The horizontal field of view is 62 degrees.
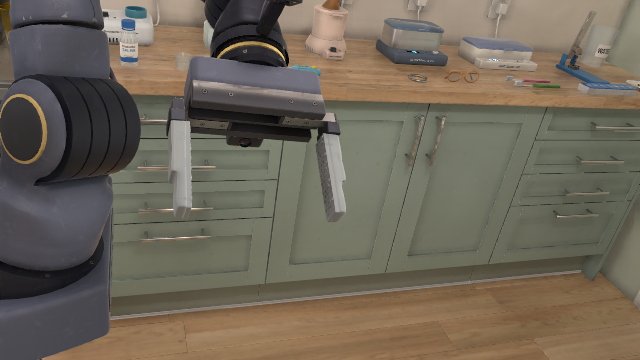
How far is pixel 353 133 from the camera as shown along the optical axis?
1581 mm

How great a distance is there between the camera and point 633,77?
205.9 cm

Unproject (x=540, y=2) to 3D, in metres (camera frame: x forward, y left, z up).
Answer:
(2.099, -0.872, 0.702)

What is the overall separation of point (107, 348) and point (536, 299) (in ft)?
5.311

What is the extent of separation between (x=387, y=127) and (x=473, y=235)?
0.625 meters

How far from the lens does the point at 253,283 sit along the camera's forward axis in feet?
5.737

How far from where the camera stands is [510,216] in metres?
1.958

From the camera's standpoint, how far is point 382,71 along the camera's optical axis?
1624mm

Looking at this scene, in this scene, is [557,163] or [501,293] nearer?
[557,163]

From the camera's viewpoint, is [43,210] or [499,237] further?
[499,237]

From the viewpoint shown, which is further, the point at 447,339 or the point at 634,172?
the point at 634,172

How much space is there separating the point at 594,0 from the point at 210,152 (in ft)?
5.636

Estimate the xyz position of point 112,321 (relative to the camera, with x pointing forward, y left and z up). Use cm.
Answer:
(172.4, 67.4, -45.9)

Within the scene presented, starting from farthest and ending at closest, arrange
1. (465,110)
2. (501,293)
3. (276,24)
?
1. (501,293)
2. (465,110)
3. (276,24)

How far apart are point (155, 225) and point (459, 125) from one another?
978mm

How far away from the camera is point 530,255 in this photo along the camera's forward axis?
2.107 m

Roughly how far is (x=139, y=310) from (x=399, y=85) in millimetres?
1103

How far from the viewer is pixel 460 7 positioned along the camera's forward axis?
6.579 feet

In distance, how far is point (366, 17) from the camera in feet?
6.278

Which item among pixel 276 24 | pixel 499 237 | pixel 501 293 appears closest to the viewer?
pixel 276 24

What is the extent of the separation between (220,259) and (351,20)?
954mm

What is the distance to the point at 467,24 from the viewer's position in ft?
6.728

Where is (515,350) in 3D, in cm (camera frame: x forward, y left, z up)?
(188.2, -69.3, -60.4)
